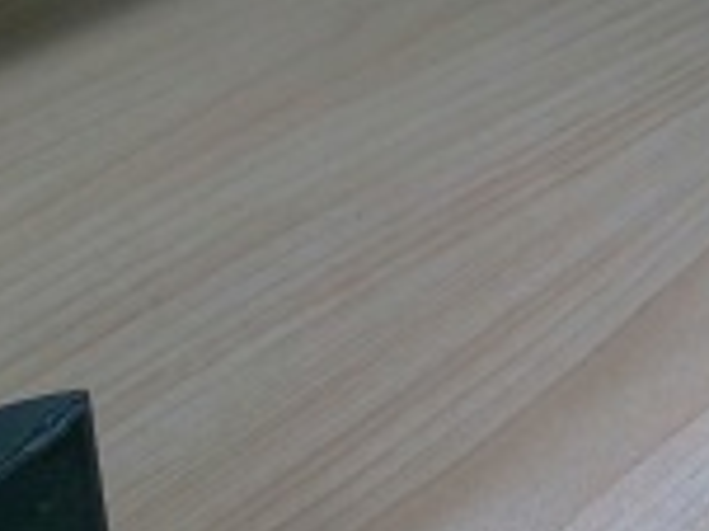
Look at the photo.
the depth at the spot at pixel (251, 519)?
14.6 cm.

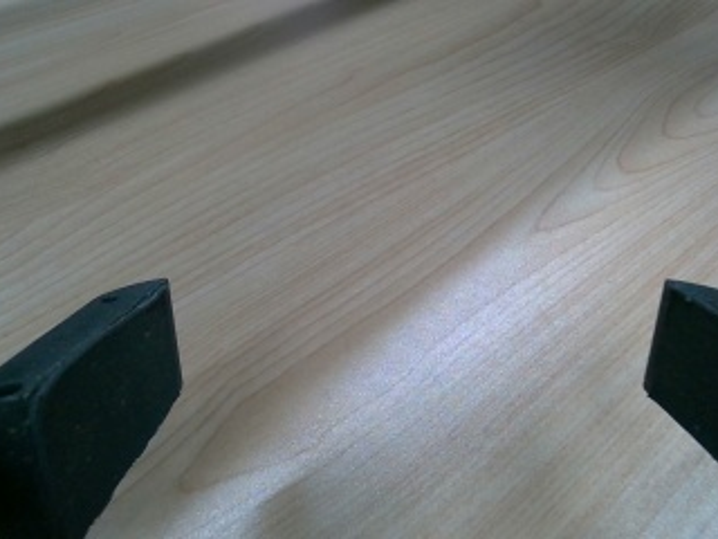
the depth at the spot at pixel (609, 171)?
17.4 cm.

